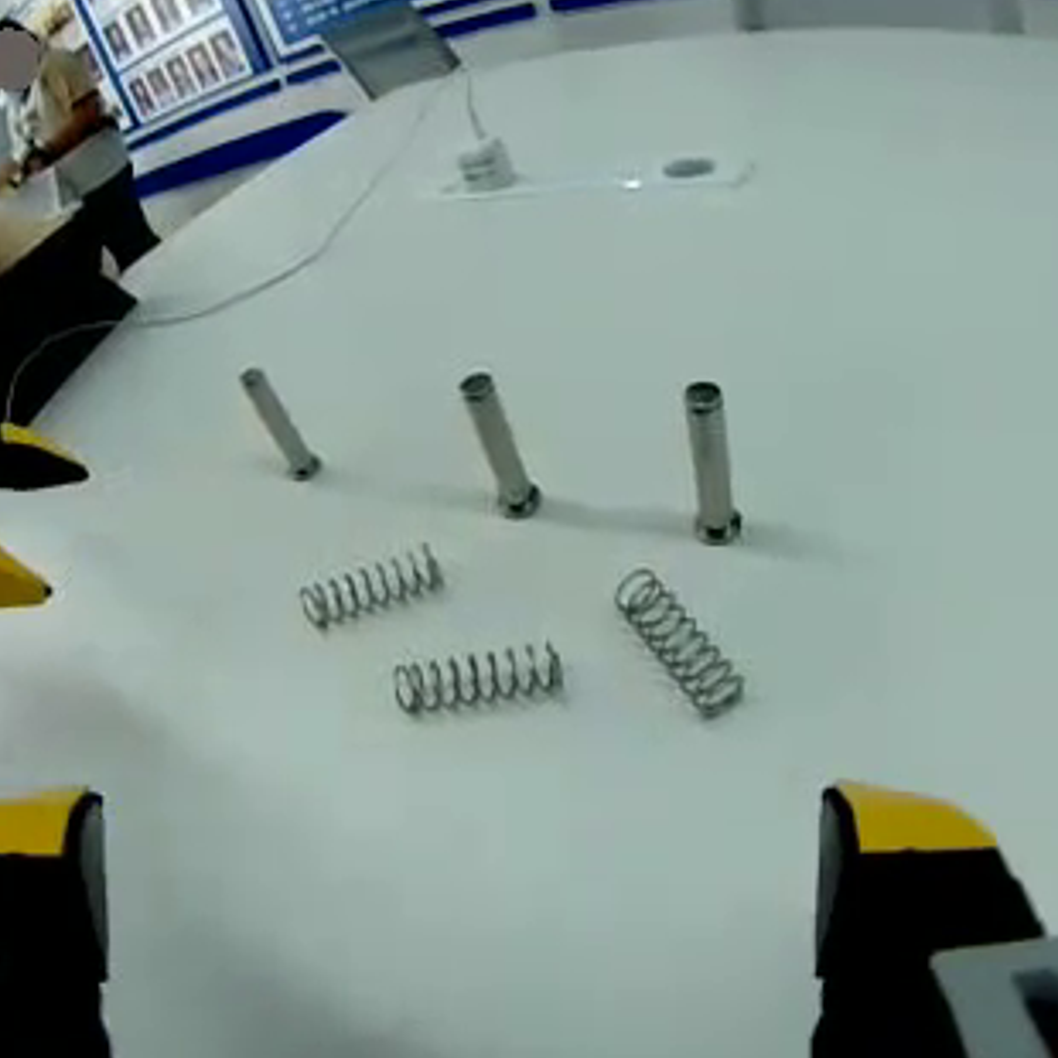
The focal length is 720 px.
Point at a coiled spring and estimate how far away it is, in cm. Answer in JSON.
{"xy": [356, 592], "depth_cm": 26.6}
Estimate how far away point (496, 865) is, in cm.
17.1
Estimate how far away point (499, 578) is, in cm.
25.1
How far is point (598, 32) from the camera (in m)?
1.958
